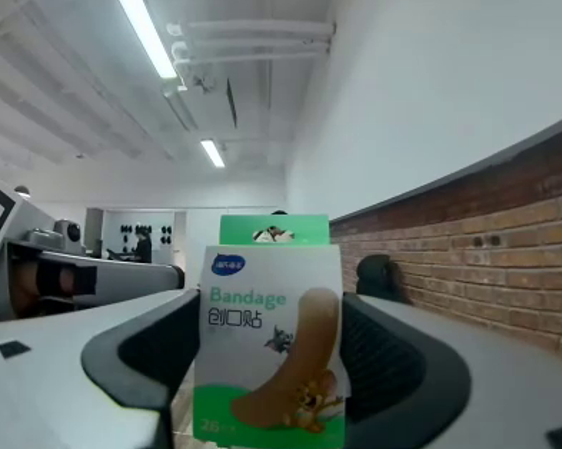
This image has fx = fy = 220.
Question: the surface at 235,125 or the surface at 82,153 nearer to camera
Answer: the surface at 235,125

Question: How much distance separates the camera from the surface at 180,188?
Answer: approx. 4.99 m

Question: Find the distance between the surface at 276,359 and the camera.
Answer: approx. 0.11 m

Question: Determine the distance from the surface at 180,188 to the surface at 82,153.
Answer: approx. 2.79 m

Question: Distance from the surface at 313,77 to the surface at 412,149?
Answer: approx. 1.85 m

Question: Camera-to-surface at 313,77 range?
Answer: approx. 2.02 m

